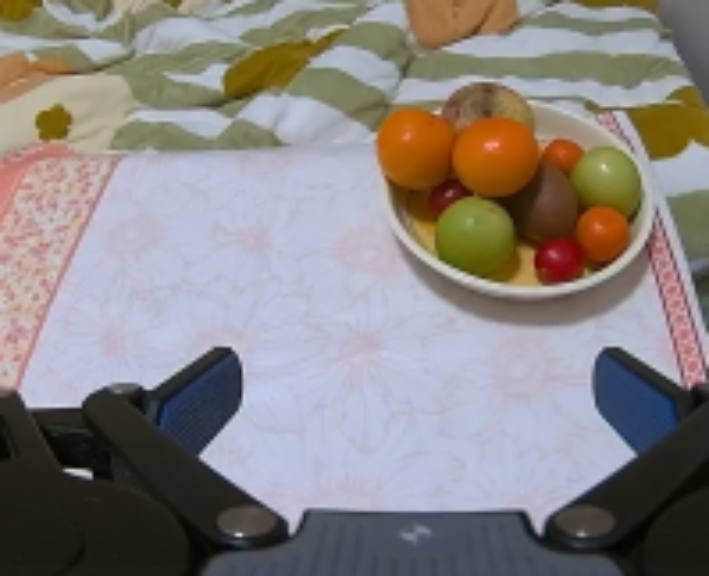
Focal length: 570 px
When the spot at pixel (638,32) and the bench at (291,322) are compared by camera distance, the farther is the spot at pixel (638,32).
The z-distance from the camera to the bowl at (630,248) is 351 millimeters.
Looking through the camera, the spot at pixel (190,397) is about 114 millimeters away.
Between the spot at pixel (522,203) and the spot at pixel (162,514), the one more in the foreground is the spot at pixel (162,514).
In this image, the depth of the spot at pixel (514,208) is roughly 380 millimeters.
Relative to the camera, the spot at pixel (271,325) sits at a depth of 382 millimeters.
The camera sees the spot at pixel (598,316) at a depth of 359 millimeters.
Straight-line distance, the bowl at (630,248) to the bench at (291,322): 229 millimeters.
